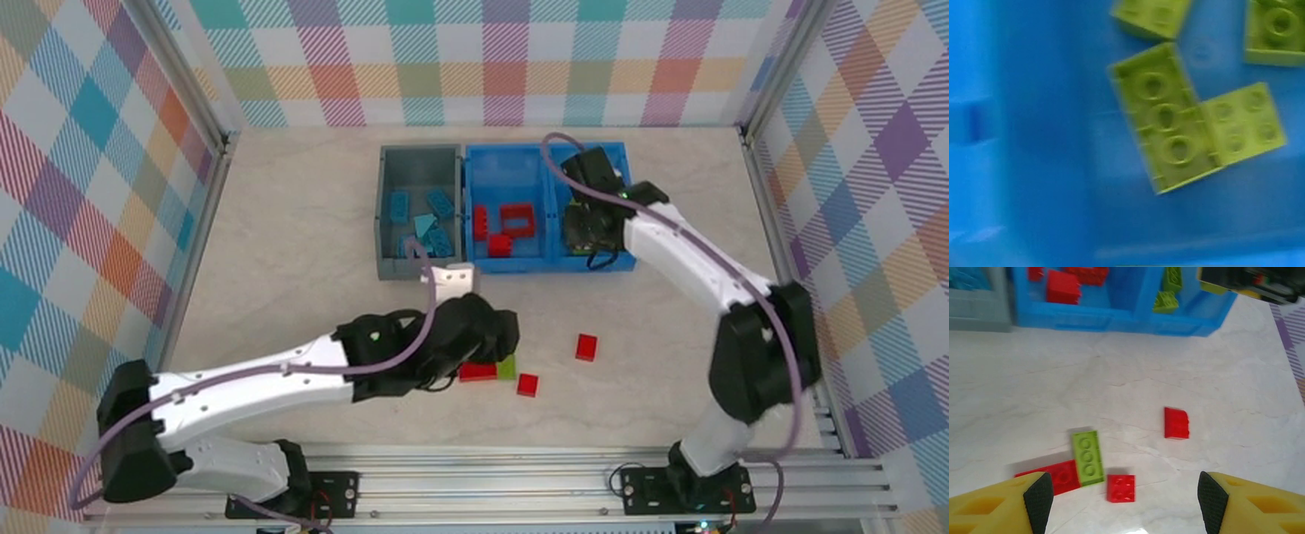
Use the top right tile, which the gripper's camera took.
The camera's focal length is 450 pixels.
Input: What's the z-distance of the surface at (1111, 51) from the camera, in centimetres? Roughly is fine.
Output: 24 centimetres.
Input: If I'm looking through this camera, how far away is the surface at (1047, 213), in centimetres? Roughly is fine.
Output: 16 centimetres.
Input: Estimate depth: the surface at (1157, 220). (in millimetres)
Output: 221 millimetres.
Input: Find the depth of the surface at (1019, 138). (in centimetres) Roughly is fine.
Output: 14 centimetres.
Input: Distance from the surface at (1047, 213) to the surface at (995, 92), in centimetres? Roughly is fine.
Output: 5 centimetres.
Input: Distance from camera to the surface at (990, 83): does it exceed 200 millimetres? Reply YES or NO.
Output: NO.
